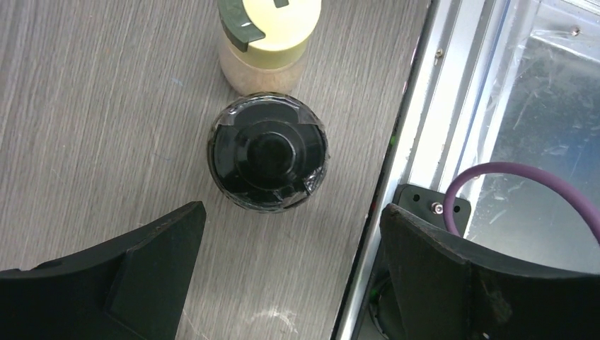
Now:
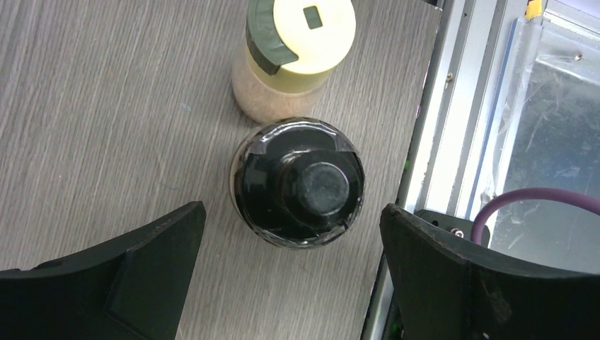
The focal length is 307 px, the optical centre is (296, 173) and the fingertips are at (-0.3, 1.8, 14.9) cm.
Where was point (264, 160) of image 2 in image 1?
[231, 130]
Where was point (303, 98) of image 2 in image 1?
[283, 74]
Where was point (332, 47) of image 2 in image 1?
[299, 25]
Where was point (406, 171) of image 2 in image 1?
[391, 146]
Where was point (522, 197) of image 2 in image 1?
[494, 170]
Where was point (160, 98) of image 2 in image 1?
[153, 74]
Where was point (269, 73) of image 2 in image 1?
[242, 50]
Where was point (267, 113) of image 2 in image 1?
[252, 88]
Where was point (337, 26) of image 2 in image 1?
[302, 4]
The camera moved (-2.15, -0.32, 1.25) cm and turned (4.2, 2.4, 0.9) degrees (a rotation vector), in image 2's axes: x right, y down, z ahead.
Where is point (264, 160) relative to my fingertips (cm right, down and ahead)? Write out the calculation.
In image 1: (231, 130)
Lens distortion: small
Corrected for the turn = (231, 130) rotated by (-4.2, -2.4, -0.9) degrees = (217, 154)
Parallax in x = 217 - 264 = -47 px
Pixels from centre = 217 - 296 = -79 px
Depth = (focal length · move right - pixels from centre · move ahead) / parallax = (307 · (-2.15) - (-79) · 1.25) / (-47) = (-660.05 - (-98.75)) / (-47) = -561.3 / (-47) = 11.9 cm
Right of the camera = (x - centre x) · depth / focal length = (264 - 296) · 11.9 / 307 = -1.2 cm
Down from the camera = (y - centre y) · depth / focal length = (160 - 173) · 11.9 / 307 = -0.5 cm
Offset = (right, down, depth) - fingertips = (-1.2, -0.5, 11.9) - (-0.3, 1.8, 14.9) = (-0.9, -2.3, -3.0) cm
Would closing now pinch that exact spot? no
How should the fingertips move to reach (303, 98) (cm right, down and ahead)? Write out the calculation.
In image 1: (283, 74)
Lens distortion: small
Corrected for the turn = (283, 74) rotated by (-4.2, -2.4, -0.9) degrees = (269, 98)
Parallax in x = 269 - 303 = -34 px
Pixels from centre = 269 - 296 = -27 px
Depth = (focal length · move right - pixels from centre · move ahead) / parallax = (307 · (-2.15) - (-27) · 1.25) / (-34) = (-660.05 - (-33.75)) / (-34) = -626.3 / (-34) = 18.4 cm
Right of the camera = (x - centre x) · depth / focal length = (303 - 296) · 18.4 / 307 = 0.4 cm
Down from the camera = (y - centre y) · depth / focal length = (98 - 173) · 18.4 / 307 = -4.5 cm
Offset = (right, down, depth) - fingertips = (0.4, -4.5, 18.4) - (-0.3, 1.8, 14.9) = (0.7, -6.3, 3.5) cm
Would closing now pinch that exact spot? no
